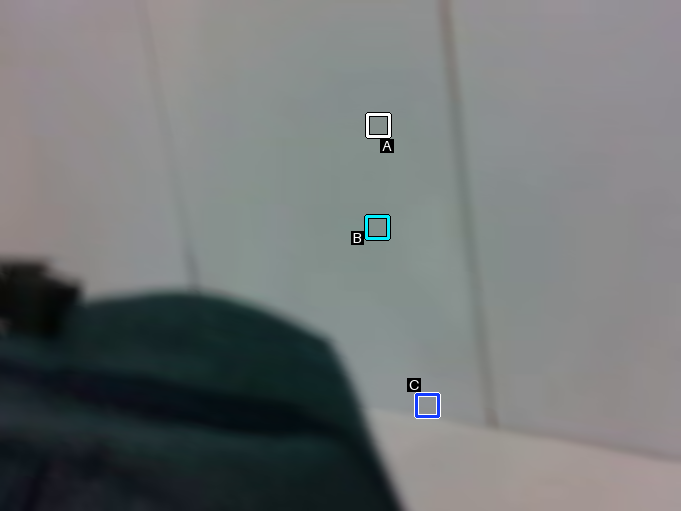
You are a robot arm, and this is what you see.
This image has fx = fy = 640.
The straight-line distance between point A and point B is 3.1 inches.
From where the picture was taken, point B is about 19.6 inches away.
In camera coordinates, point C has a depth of 20.7 inches.
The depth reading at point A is 18.5 inches.
